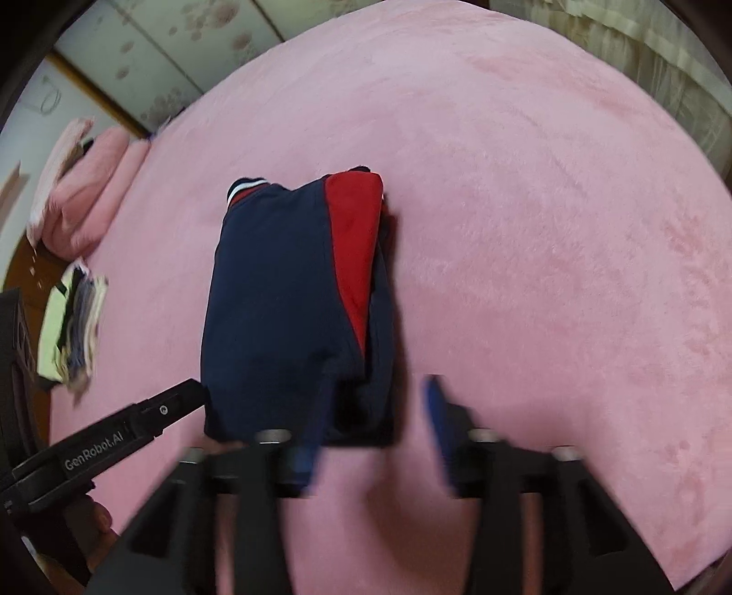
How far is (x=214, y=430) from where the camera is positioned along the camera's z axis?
0.272 meters

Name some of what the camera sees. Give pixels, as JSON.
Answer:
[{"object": "patterned wall", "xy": [160, 60]}]

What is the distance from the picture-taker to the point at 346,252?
0.929ft
